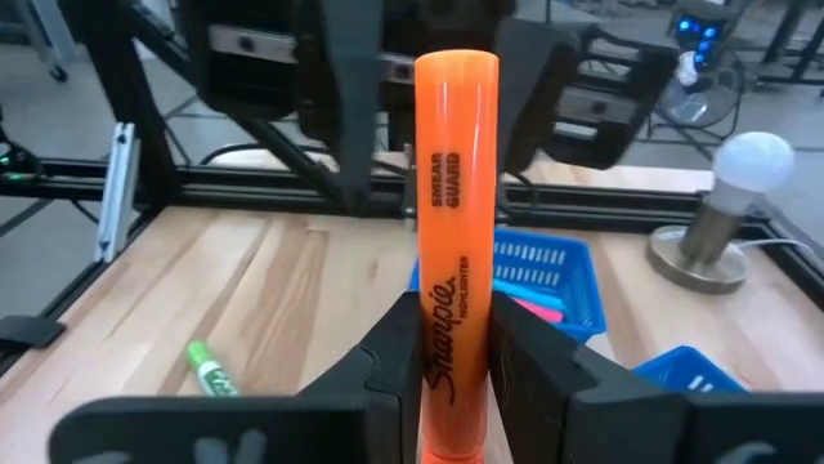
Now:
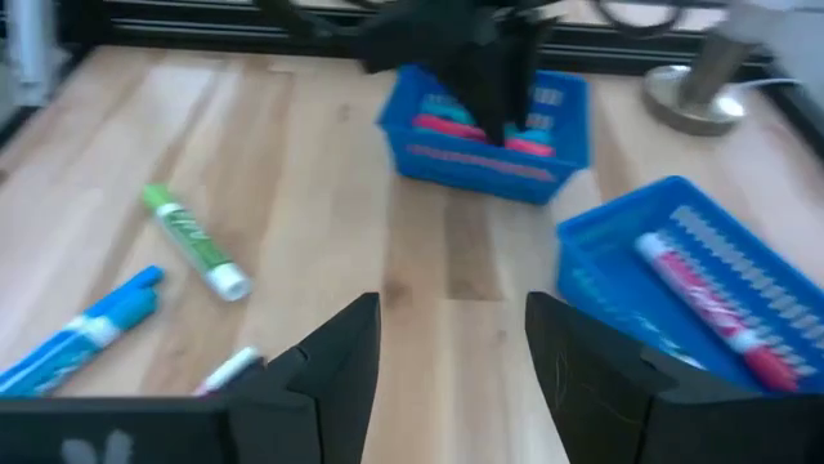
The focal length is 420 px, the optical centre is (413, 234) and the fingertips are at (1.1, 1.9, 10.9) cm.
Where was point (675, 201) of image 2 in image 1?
[687, 370]
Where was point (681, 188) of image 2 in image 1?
[692, 358]
